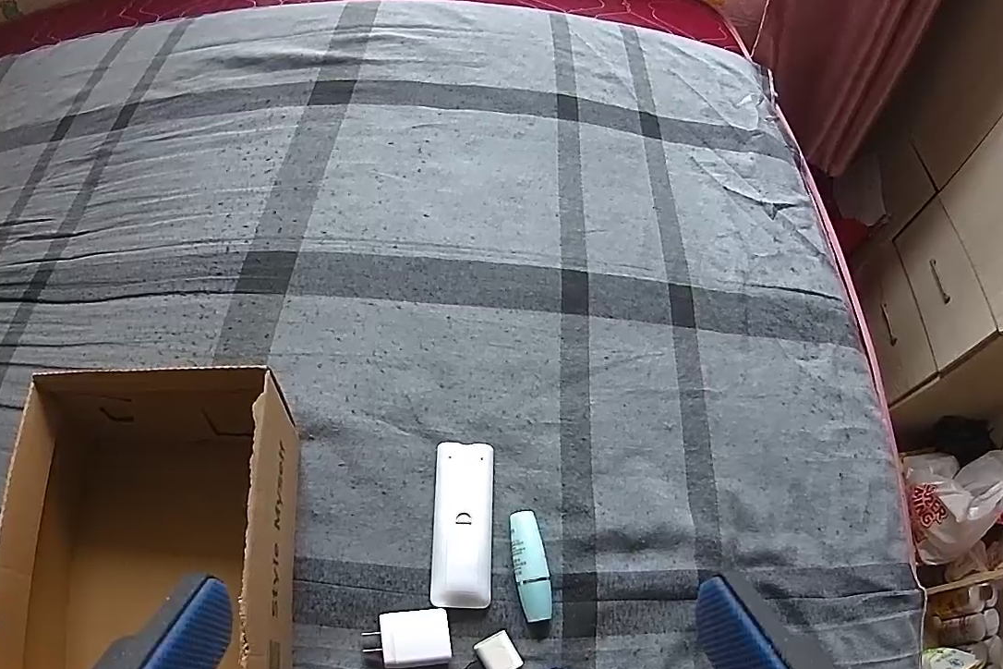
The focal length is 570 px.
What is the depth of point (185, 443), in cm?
45.2
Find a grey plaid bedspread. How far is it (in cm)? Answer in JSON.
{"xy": [479, 234], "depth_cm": 56.5}
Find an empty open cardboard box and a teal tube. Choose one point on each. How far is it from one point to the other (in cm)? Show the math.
Empty open cardboard box: at (271, 585), depth ≈ 34.9 cm
Teal tube: at (532, 566), depth ≈ 41.8 cm
Offset across the image ≈ 17.8 cm
Depth offset = 41.8 - 34.9 = 6.9 cm
Distance = √(offset across the image² + depth offset²) = √(17.8² + 6.9²) = 19.1 cm
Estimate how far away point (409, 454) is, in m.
0.47
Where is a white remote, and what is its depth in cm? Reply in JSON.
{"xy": [463, 525], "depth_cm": 43.5}
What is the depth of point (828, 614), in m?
0.42
